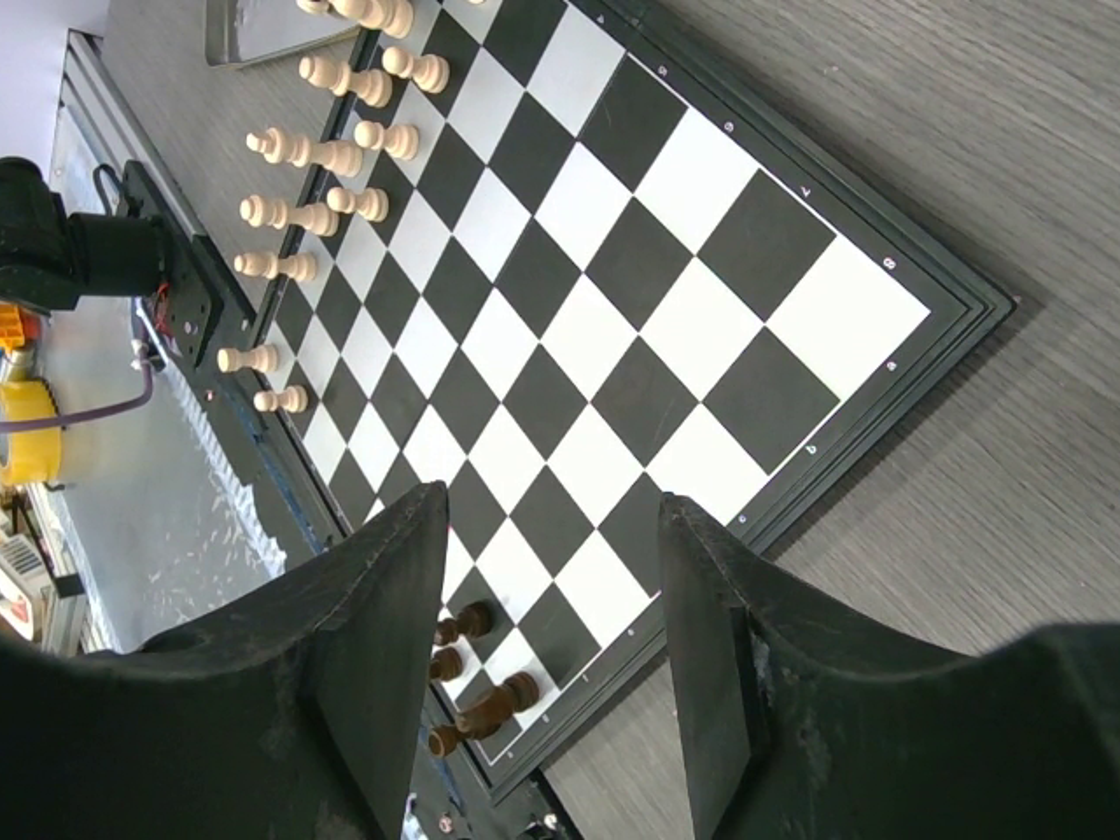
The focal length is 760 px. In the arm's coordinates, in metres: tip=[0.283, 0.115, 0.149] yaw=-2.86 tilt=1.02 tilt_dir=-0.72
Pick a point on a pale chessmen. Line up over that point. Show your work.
Pale chessmen: pixel (426, 69)
Going straight down, the gripper lands at: (803, 454)
Error right in the image ≈ -0.171 m
Error up in the image ≈ 0.157 m
Image right, in the arm's axes = (cos(yaw), sin(yaw)) = (cos(-2.86), sin(-2.86)) = (-0.961, -0.278)
Image up, in the arm's axes = (-sin(yaw), cos(yaw)) = (0.278, -0.961)
Move = error right × image right + error up × image up = -0.171 × (-0.961, -0.278) + 0.157 × (0.278, -0.961) = (0.208, -0.103) m
Target = tip + move = (0.283, 0.115) + (0.208, -0.103) = (0.491, 0.012) m
Distance to move = √(0.208² + (-0.103)²) = 0.232 m
Lined up to begin with (within 0.02 m)? 0.232 ≥ 0.02, so no
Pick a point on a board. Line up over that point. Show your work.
Board: pixel (637, 314)
Going straight down, the gripper lands at: (803, 454)
Error right in the image ≈ -0.065 m
Error up in the image ≈ 0.047 m
Image right, in the arm's axes = (cos(yaw), sin(yaw)) = (cos(-2.86), sin(-2.86)) = (-0.961, -0.278)
Image up, in the arm's axes = (-sin(yaw), cos(yaw)) = (0.278, -0.961)
Move = error right × image right + error up × image up = -0.065 × (-0.961, -0.278) + 0.047 × (0.278, -0.961) = (0.076, -0.027) m
Target = tip + move = (0.283, 0.115) + (0.076, -0.027) = (0.359, 0.088) m
Distance to move = √(0.076² + (-0.027)²) = 0.081 m
Lined up to begin with (within 0.02 m)? 0.081 ≥ 0.02, so no
